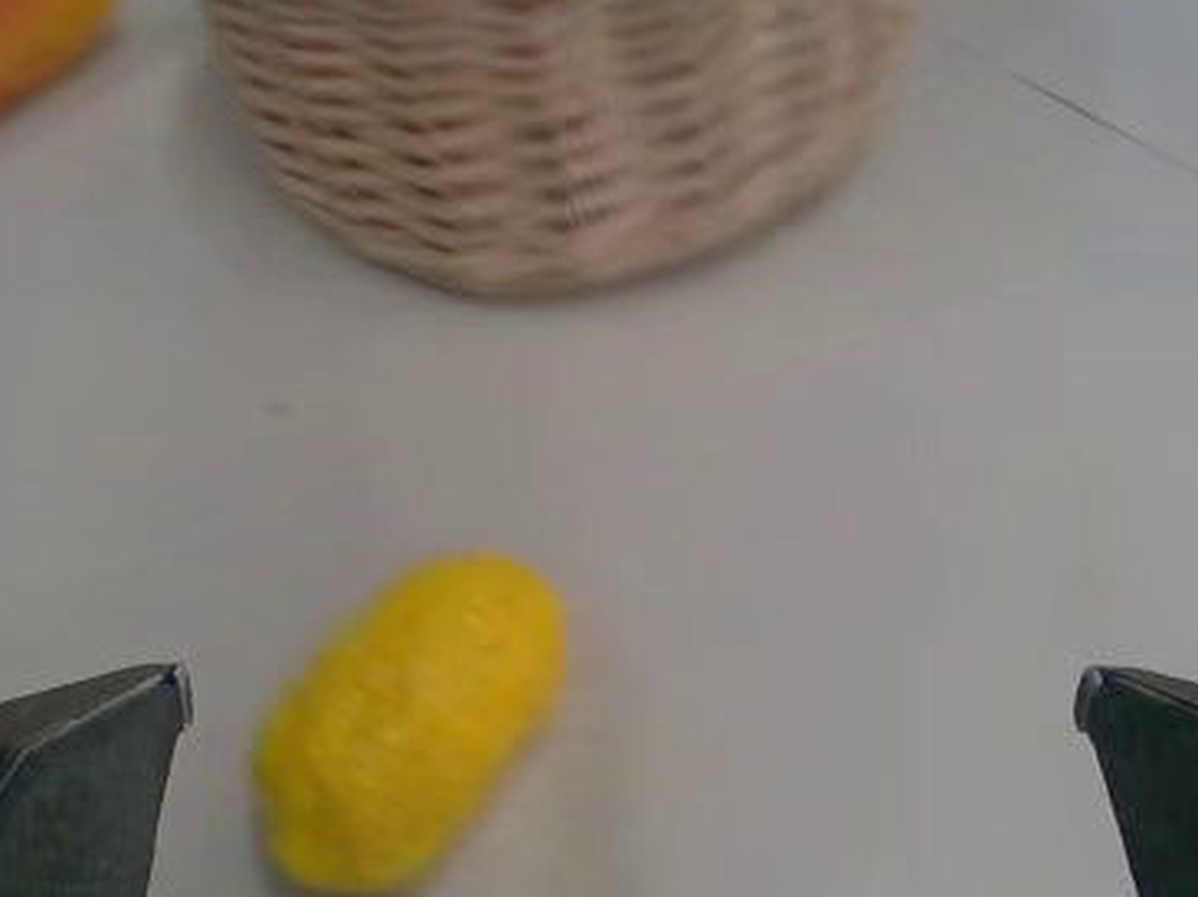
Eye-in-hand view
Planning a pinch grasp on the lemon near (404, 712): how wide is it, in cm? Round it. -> 4 cm
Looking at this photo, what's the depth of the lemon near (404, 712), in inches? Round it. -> 9 in
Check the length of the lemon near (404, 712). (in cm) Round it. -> 8 cm
